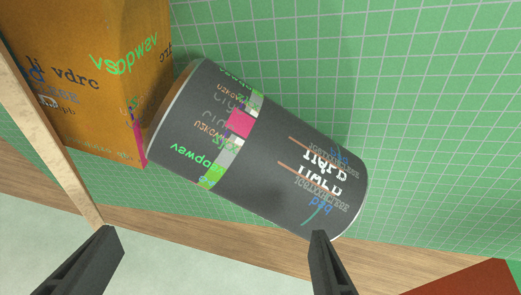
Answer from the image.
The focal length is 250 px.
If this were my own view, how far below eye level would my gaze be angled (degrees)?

43°

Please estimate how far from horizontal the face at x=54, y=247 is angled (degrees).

90°

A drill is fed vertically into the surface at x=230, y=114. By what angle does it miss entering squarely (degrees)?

64°

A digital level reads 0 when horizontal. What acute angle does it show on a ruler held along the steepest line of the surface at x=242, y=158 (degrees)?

37°

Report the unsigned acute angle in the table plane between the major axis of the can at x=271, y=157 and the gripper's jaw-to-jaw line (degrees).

30°

